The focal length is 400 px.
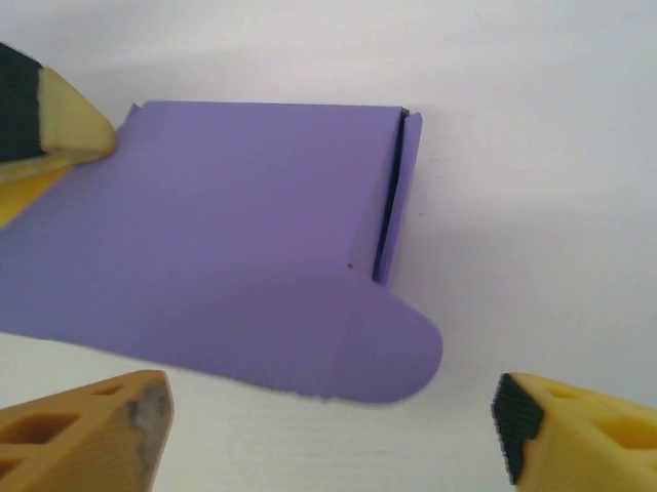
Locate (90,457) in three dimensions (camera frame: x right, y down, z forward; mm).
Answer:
(-40, 36, 67)

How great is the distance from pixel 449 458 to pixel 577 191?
0.462 ft

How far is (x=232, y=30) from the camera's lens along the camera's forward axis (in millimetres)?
291

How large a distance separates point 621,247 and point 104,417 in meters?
0.210

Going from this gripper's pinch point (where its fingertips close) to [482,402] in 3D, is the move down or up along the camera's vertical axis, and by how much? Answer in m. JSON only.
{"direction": "down", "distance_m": 0.032}

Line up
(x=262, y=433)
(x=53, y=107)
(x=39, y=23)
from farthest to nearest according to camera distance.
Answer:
(x=39, y=23), (x=262, y=433), (x=53, y=107)

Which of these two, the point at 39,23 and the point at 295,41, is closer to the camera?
the point at 295,41

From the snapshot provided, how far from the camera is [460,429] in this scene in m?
0.170

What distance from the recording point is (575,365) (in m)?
0.170

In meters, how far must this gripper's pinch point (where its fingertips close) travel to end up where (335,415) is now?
0.099

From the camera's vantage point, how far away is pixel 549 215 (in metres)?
0.196

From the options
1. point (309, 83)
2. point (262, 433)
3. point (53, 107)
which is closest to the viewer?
point (53, 107)

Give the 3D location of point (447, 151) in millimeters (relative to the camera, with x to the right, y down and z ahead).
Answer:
(64, -52, 220)

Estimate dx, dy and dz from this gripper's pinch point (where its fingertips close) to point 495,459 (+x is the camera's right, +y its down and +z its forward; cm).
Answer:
(6.7, 5.3, 7.0)

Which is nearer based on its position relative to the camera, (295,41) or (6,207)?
(6,207)

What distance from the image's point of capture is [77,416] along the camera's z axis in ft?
0.233

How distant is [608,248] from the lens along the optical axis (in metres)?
0.185

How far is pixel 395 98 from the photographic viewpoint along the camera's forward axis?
0.239m

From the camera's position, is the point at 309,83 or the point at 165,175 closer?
the point at 165,175

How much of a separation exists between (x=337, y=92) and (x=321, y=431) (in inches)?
7.59

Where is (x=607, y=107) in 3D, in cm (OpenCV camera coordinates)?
(14.6, -7.3, 21.0)

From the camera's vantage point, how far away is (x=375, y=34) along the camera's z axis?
261 millimetres

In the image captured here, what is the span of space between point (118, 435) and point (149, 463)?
1.7 centimetres

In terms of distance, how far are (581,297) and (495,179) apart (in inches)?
2.77

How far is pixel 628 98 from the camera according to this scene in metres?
0.209

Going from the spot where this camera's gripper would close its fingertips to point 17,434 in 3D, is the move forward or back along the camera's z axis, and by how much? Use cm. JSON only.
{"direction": "back", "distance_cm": 2.4}

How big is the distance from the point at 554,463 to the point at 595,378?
12.1cm
